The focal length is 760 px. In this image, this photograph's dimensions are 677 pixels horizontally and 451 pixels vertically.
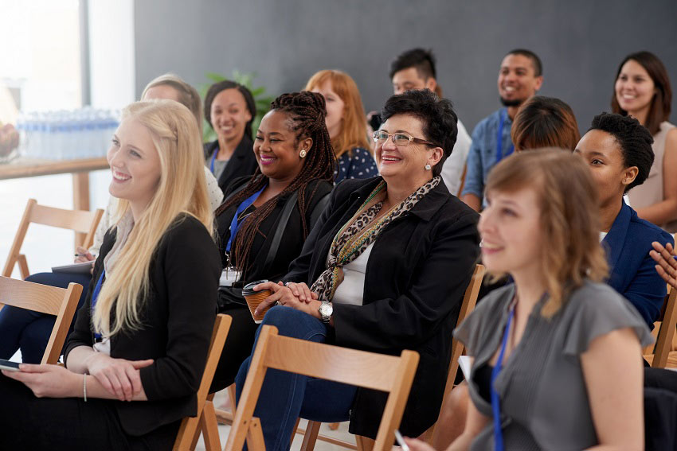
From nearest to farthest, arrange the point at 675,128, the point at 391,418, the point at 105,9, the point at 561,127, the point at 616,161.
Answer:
the point at 391,418 < the point at 616,161 < the point at 561,127 < the point at 675,128 < the point at 105,9

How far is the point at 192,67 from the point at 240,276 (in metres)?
5.37

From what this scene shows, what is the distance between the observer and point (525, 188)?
140cm

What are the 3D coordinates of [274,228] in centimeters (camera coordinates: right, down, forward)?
(-25, 1, 300)

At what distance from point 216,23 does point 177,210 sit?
6158 mm

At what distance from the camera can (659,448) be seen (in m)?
1.47

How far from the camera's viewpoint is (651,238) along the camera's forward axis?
2.36m

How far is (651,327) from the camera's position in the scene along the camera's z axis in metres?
2.42

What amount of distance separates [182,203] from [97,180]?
20.3 feet

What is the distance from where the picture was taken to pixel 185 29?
790cm

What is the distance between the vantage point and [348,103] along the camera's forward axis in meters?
4.27

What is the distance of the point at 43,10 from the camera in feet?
24.0

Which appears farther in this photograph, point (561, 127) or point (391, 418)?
point (561, 127)

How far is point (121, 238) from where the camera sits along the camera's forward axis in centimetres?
208

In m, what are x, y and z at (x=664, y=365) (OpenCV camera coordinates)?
(1.10, 0.47, 2.55)

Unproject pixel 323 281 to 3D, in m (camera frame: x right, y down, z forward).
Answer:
(-0.05, 0.19, 2.55)

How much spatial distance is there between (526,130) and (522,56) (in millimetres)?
1886

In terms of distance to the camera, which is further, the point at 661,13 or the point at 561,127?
the point at 661,13

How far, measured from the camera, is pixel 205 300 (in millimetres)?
1876

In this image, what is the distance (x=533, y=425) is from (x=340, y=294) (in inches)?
46.8

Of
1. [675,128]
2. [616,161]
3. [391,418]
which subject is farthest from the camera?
[675,128]

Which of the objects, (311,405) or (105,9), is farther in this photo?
(105,9)

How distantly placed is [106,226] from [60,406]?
5.14 ft
